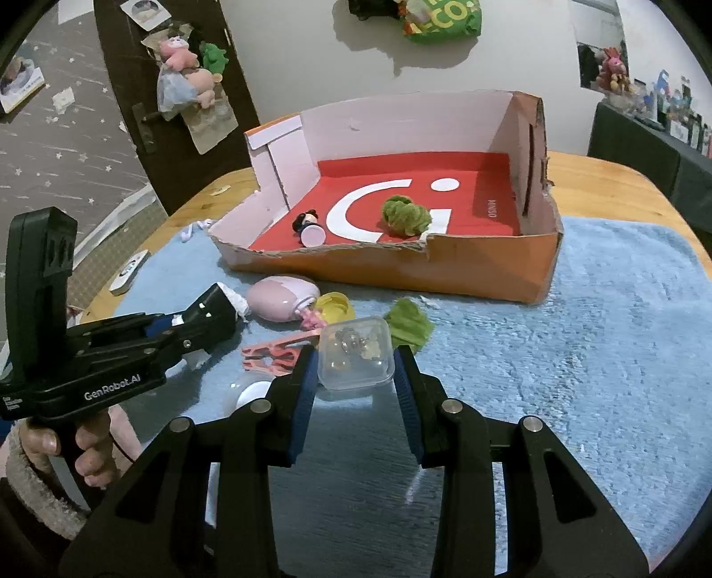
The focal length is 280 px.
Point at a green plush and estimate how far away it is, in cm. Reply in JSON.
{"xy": [406, 219], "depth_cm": 21.0}
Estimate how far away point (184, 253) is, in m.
0.333
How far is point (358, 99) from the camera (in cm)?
28.5
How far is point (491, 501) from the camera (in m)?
0.040
